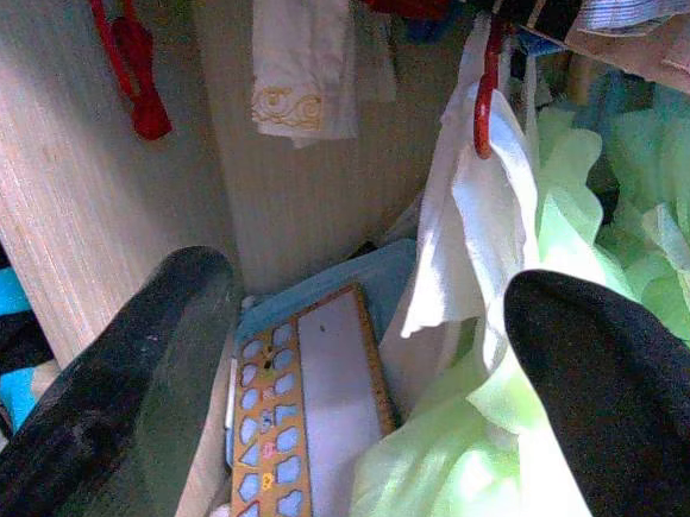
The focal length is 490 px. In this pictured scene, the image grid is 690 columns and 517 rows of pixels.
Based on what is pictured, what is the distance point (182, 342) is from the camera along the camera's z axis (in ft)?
0.231

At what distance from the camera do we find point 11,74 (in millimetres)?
297

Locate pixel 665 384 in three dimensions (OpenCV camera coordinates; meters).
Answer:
(0.040, 0.016, 0.060)

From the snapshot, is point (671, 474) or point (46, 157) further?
point (46, 157)

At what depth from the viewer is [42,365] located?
0.395 meters

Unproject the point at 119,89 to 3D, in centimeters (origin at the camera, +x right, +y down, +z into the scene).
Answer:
(-18.8, -14.1, 39.8)

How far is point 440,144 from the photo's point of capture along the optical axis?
0.823ft

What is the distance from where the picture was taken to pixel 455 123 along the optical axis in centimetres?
23.6

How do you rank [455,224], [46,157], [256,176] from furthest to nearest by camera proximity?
[256,176], [46,157], [455,224]

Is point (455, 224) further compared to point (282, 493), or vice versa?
point (282, 493)

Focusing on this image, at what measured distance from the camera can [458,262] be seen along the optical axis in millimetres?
275

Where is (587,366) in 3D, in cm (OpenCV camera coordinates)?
(3.8, 1.7, 7.6)

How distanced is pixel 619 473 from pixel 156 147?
1.531 feet

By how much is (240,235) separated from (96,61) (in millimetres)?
339

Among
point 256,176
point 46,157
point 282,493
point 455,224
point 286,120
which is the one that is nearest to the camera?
point 455,224

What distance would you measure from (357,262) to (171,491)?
1.911ft

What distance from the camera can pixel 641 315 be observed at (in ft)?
0.237

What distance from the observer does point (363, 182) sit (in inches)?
24.65

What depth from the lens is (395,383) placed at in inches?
21.04

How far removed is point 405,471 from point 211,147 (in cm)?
42.5

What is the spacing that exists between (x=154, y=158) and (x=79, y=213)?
114 millimetres

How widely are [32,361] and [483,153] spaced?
391mm
